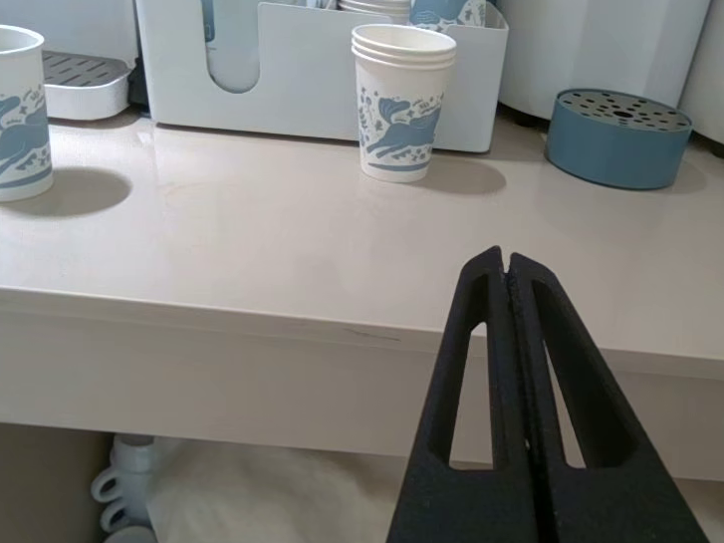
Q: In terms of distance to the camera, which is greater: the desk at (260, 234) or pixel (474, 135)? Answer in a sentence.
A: Pixel (474, 135), it's more distant.
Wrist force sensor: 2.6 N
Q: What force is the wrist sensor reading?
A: The wrist sensor reads 2.6 N.
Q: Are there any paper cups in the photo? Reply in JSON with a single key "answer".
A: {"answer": "yes"}
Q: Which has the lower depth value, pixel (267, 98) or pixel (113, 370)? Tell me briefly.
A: Going with pixel (113, 370).
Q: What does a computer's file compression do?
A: Makes files take up less space
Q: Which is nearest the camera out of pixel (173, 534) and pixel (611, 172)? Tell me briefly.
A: Pixel (611, 172), I think.
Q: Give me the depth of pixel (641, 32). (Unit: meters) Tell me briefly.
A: About 0.561 m from the camera.
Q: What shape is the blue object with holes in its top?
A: It is a short, wide cylinder.
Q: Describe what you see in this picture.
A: A black gripper points toward a pale counter holding patterned paper cups, a white organizer and a round blue item with holes in its top, with some white items on a shelf below.
